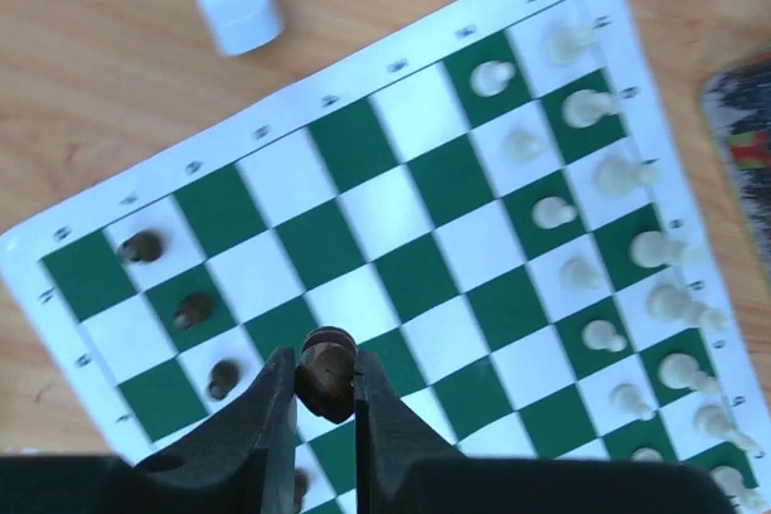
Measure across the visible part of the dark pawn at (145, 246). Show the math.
Actual size ≈ 1.9 cm
Opposite edges: (120, 246), (161, 246)
Apparent size = 161 − 120 = 41 px
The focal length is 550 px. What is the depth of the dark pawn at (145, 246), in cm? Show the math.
Depth = focal length × actual size ÷ apparent size = 550 × 1.9 ÷ 41 = 25.5 cm
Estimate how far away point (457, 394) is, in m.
0.30
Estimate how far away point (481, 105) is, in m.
0.27
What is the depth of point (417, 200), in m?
0.28
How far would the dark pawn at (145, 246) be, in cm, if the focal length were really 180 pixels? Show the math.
Depth = focal length × actual size ÷ apparent size = 180 × 1.9 ÷ 41 = 8.3 cm
